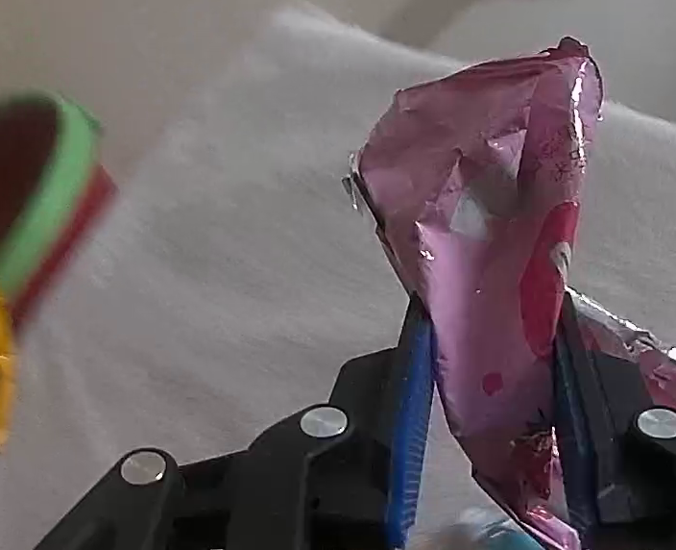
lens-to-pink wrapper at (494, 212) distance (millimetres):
109
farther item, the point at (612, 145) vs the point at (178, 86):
point at (178, 86)
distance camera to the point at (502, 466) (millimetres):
115
